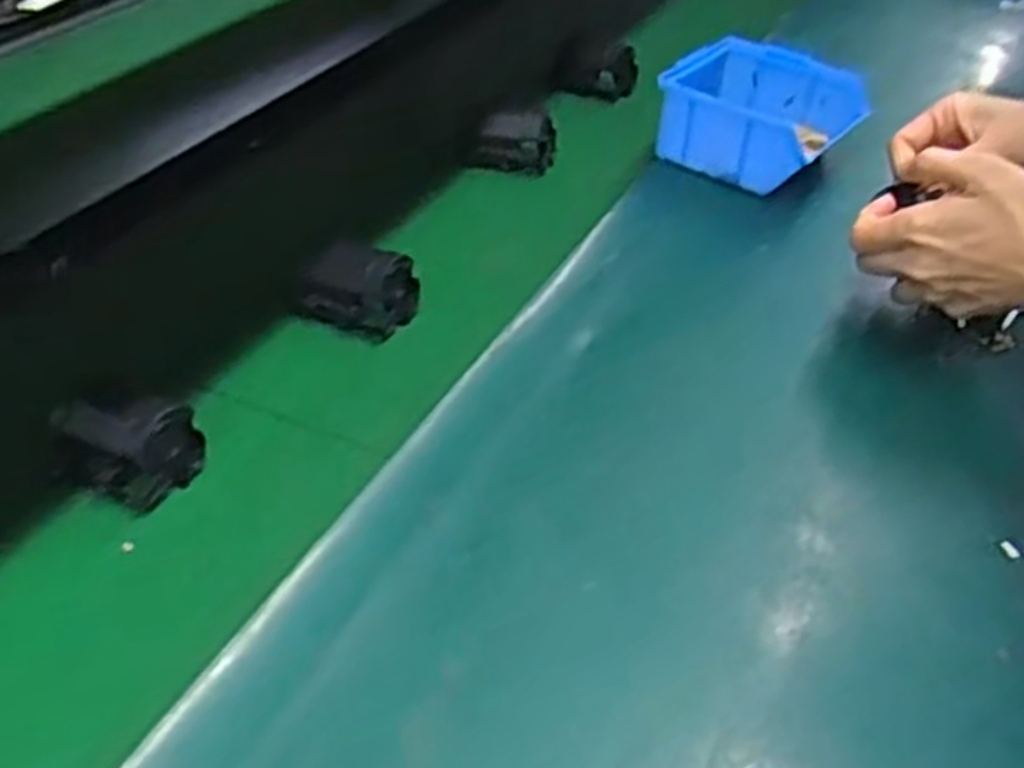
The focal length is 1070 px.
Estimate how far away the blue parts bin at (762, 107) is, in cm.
83.6
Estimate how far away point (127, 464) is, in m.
0.53
